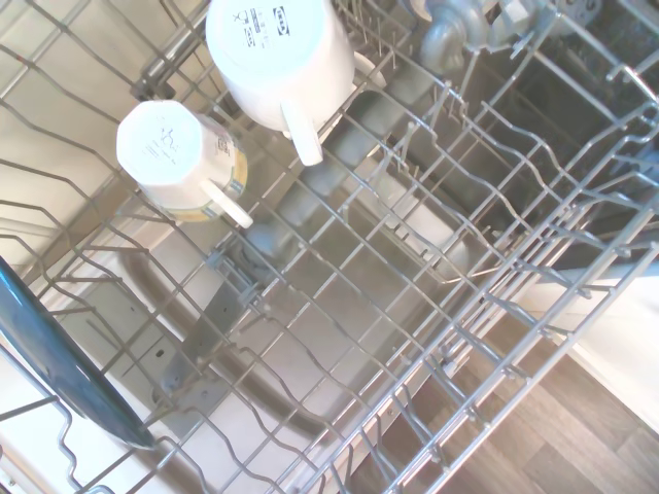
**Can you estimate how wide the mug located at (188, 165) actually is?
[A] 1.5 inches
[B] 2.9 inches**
B

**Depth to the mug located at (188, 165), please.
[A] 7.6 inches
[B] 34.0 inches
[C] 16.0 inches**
C

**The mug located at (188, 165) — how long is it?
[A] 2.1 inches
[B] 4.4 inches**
B

